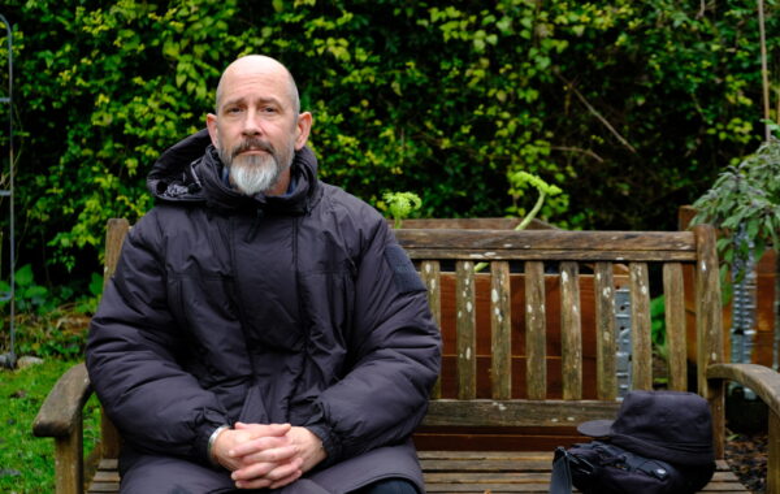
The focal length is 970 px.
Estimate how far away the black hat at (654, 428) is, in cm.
275.0
